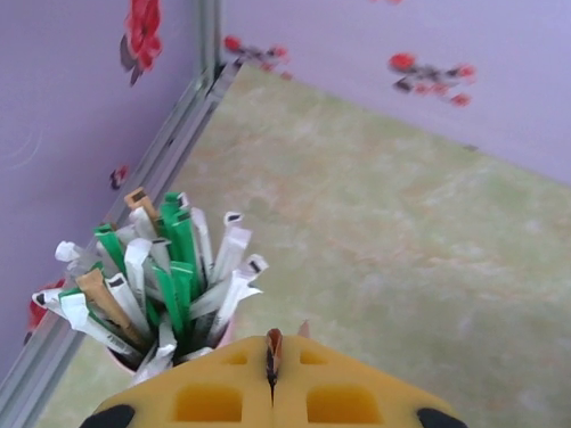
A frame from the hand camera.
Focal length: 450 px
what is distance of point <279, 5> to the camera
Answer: roughly 21.7in
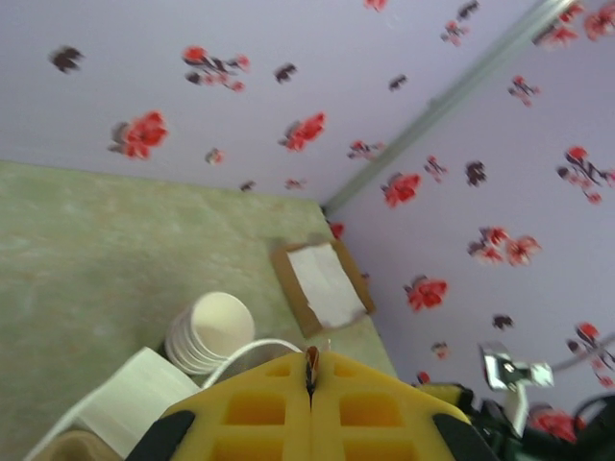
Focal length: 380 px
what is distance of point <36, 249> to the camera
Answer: roughly 22.0in
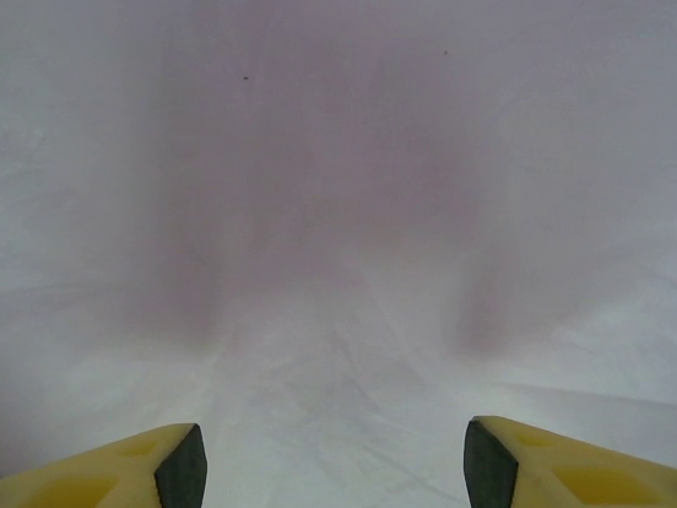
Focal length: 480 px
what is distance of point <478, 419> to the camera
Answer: roughly 3.5in
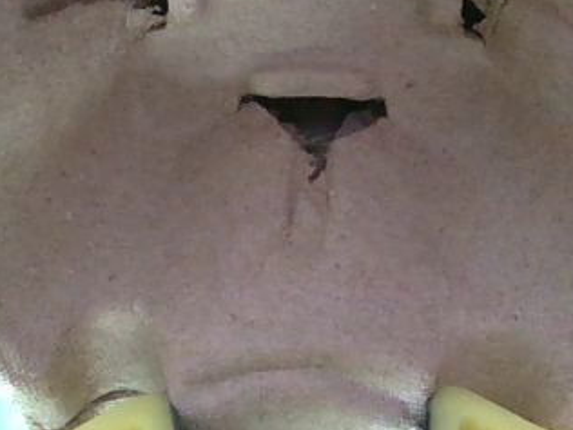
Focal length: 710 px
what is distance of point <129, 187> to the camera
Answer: roughly 4.0in
